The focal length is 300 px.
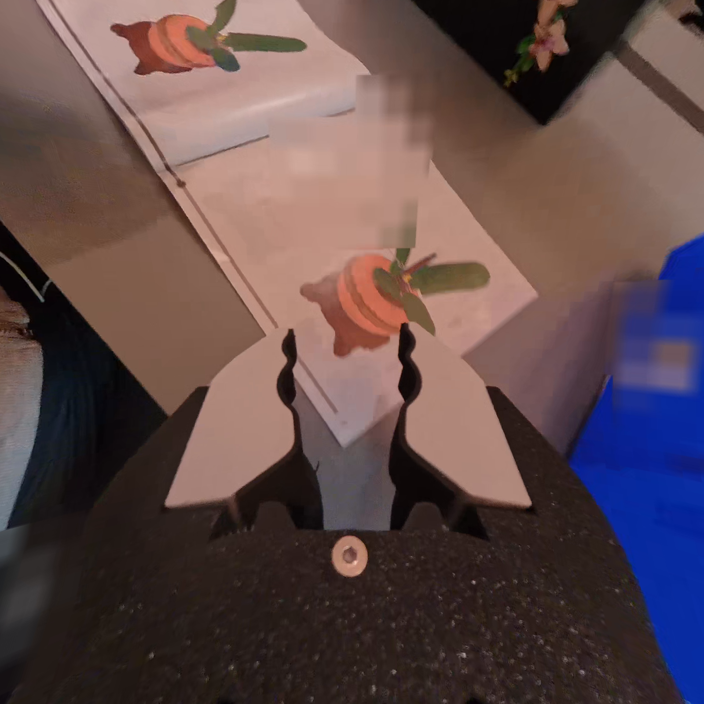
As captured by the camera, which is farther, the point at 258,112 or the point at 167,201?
the point at 258,112

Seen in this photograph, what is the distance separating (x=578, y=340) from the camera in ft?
0.685

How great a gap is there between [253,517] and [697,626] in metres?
0.135

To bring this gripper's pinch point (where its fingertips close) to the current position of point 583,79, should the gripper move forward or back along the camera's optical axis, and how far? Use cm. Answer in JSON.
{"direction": "forward", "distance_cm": 9.0}

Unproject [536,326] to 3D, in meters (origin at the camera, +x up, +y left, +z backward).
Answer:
(0.018, -0.128, -0.205)

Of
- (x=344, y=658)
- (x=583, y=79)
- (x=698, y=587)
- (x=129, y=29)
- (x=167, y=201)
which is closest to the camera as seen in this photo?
(x=344, y=658)

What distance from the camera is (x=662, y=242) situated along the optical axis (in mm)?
258

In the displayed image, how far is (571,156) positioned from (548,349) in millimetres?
198

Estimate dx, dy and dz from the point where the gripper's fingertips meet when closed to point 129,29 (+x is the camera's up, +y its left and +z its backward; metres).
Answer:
(0.212, 0.152, -0.061)

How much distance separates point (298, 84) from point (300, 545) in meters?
0.292

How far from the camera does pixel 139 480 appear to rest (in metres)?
0.064

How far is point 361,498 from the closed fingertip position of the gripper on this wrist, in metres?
0.086

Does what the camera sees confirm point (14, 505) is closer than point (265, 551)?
No

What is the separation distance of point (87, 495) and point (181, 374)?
16.0 cm

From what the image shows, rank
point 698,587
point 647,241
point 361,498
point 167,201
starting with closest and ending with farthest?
point 698,587 → point 361,498 → point 167,201 → point 647,241

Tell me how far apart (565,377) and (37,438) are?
0.355 m

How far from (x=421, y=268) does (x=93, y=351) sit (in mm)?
265

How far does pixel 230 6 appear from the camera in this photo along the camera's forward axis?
231 mm

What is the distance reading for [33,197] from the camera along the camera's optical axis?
0.522ft

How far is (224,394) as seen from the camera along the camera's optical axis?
0.287ft

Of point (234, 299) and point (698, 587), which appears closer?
point (698, 587)

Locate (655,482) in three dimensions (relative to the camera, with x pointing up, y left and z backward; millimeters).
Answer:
(-55, -128, -125)

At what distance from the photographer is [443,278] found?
200mm

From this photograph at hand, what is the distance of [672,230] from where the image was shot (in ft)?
0.873

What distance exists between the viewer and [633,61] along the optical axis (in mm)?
340

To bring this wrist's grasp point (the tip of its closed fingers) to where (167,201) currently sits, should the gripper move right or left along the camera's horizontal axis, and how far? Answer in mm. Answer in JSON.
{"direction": "left", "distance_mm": 108}

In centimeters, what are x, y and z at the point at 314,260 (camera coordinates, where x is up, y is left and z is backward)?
(5.7, 2.3, -18.4)
